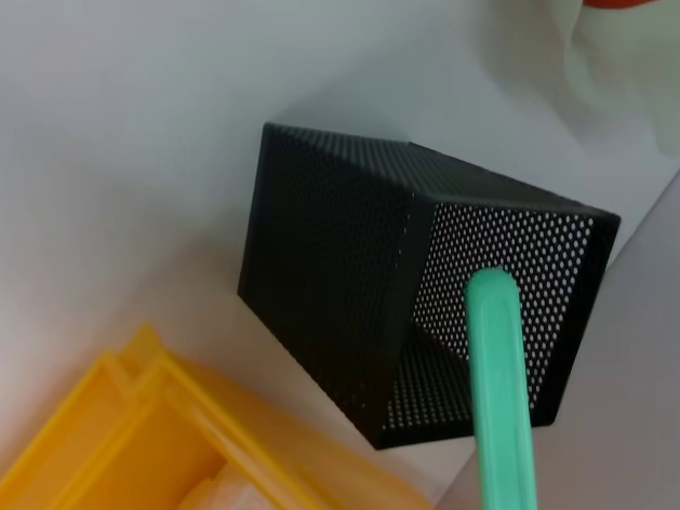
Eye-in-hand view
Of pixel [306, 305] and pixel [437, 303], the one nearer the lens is pixel [306, 305].
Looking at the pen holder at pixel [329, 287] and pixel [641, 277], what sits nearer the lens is the pen holder at pixel [329, 287].
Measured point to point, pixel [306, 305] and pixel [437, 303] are 7 cm apart.
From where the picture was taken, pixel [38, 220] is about 22 cm away.
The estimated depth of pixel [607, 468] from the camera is 33 cm.
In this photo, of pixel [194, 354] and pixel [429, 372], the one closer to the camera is pixel [429, 372].
